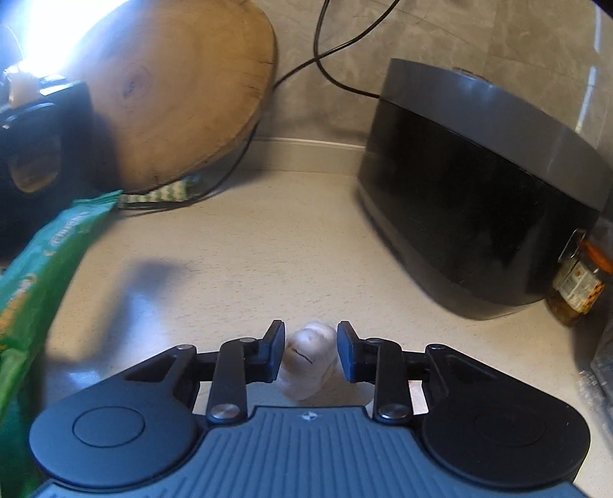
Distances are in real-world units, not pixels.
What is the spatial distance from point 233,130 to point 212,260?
0.16 metres

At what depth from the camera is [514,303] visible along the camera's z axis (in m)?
0.25

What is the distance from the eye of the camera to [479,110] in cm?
18.1

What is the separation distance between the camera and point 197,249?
0.968 ft

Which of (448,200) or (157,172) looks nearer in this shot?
(448,200)

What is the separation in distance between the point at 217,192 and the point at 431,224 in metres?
0.30

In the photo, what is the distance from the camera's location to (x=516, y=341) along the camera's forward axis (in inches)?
10.08

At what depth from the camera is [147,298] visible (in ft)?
0.76

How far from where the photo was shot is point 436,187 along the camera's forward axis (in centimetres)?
24.8

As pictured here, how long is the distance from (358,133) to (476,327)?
1.307ft

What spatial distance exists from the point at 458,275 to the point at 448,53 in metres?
0.47

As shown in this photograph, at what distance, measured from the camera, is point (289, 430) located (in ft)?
0.16

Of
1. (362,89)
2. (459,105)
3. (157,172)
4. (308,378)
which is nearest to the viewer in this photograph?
(308,378)

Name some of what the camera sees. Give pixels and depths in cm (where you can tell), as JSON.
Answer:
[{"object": "counter", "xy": [249, 249], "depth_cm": 31.0}, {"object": "white tissue", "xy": [308, 362]}, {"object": "round wooden board", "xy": [172, 104], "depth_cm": 29.3}, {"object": "held green wrapper", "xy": [42, 261]}]

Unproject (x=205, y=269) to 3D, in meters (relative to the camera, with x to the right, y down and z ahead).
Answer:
(-0.105, 0.008, 0.274)

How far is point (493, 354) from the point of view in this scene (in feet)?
0.79

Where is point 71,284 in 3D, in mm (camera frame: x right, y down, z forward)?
(-246, 25, 217)

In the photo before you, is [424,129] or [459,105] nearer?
[459,105]
